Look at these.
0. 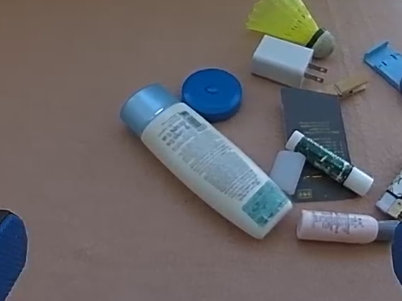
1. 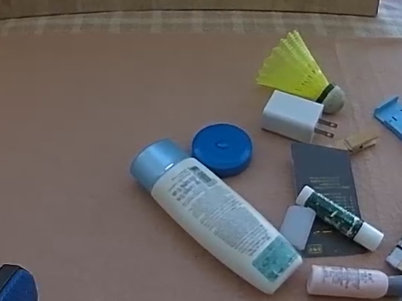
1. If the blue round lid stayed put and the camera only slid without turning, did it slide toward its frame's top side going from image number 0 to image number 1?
yes
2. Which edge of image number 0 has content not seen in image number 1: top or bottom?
bottom
